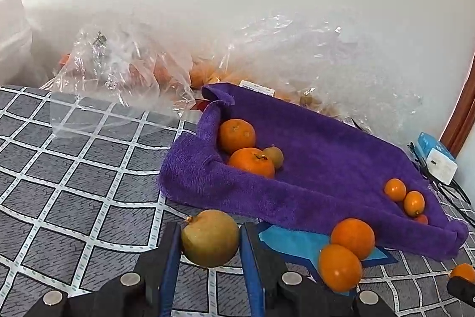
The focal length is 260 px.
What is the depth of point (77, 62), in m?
0.273
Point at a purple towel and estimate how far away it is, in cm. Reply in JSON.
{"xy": [332, 161], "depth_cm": 31.9}
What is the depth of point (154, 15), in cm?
41.9
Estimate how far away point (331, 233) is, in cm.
20.7
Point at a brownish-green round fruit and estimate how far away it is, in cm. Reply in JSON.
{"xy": [210, 237], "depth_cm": 10.4}
